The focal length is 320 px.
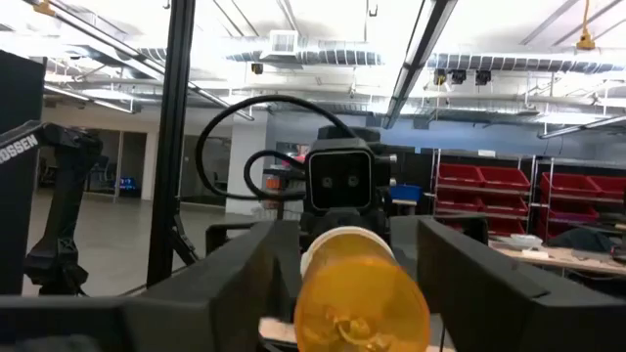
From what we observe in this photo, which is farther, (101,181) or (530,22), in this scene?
(101,181)

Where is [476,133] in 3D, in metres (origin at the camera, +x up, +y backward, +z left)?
(0.688, -4.925, -2.543)

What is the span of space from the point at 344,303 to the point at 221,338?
44 millimetres

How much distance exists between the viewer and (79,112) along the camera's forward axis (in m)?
5.460

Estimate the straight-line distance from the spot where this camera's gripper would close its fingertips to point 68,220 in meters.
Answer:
0.760

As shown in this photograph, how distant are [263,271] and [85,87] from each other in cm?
652.2

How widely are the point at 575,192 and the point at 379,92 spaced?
2.900 meters

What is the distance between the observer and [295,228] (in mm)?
200

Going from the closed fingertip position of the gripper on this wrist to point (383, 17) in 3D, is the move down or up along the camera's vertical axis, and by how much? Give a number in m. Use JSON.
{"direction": "up", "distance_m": 1.744}

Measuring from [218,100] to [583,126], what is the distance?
222.69 inches

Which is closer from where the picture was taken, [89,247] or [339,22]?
[339,22]

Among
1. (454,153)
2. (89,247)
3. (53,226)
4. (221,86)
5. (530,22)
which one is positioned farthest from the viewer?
(221,86)

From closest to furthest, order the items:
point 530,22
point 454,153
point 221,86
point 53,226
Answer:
point 53,226 → point 530,22 → point 454,153 → point 221,86

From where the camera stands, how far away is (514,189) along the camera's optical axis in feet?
13.246

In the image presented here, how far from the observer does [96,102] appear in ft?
17.710

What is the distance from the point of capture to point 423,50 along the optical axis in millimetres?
3071

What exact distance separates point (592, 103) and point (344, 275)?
5.631 meters

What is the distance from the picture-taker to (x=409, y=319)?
9.6cm

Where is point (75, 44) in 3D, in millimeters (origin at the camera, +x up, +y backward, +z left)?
(1699, -3992, 3053)

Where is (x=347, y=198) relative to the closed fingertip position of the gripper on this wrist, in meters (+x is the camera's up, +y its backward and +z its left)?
(0.003, -0.123, -0.014)

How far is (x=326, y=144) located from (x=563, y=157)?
17.593 feet

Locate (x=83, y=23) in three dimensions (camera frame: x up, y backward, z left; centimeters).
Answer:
(177.4, -360.9, 267.0)

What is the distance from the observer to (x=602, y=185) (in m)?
3.950

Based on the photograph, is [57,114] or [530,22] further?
[57,114]

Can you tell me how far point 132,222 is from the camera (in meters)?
5.131

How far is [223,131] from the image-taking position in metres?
5.633

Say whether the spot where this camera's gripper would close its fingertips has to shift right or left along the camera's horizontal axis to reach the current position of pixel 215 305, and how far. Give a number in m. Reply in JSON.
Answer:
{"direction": "left", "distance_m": 0.029}
